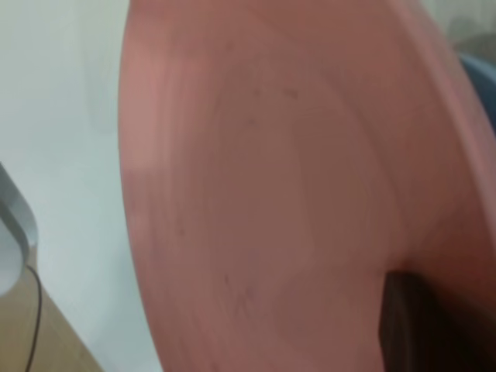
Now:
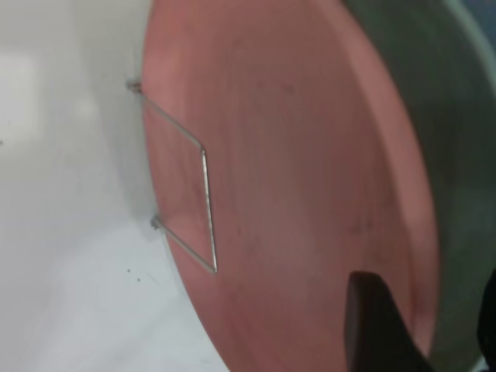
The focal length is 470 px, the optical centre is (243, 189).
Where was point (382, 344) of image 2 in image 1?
on the gripper
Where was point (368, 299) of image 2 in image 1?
on the gripper
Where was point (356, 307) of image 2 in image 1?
on the gripper
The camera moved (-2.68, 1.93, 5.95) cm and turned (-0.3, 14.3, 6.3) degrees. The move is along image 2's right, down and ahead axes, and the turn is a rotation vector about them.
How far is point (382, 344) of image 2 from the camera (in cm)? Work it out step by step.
Match in image 1: it moves with the camera, so can't triangulate
Depth by eye ≈ 9.0 cm
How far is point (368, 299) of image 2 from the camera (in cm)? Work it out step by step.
Match in image 1: it moves with the camera, so can't triangulate
Depth by eye ≈ 10.7 cm
